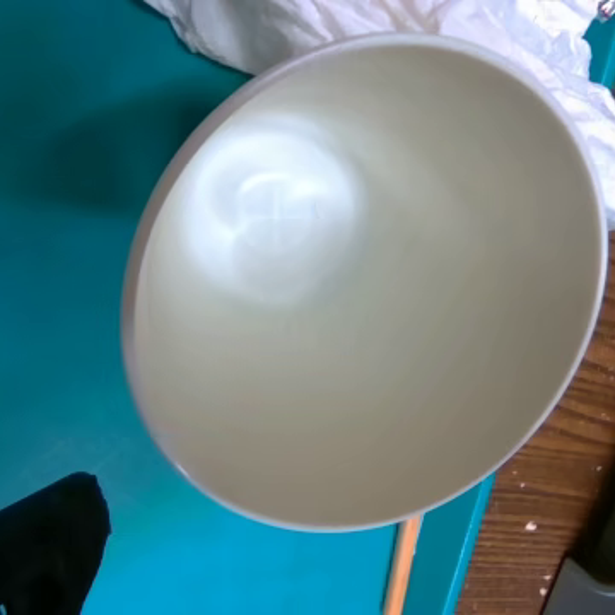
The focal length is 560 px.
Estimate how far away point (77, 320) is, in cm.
14.5
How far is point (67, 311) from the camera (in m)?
0.144
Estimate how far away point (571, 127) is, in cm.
8.1
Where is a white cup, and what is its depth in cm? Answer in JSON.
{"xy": [366, 272], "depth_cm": 13.3}
